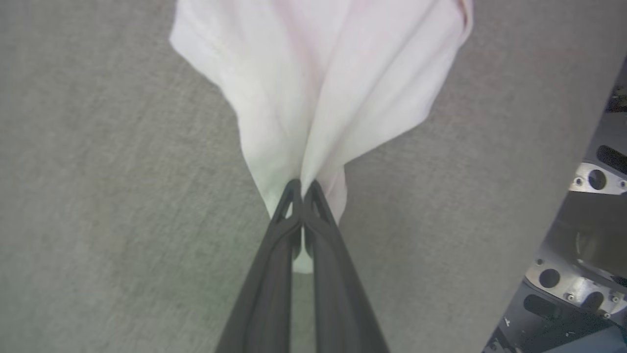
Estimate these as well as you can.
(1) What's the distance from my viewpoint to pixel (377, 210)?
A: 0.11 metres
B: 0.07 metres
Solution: A
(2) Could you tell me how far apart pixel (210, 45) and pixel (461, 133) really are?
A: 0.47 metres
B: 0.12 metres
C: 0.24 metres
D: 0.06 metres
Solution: B
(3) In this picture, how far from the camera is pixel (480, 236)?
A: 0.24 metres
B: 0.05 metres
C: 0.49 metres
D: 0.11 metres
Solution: D
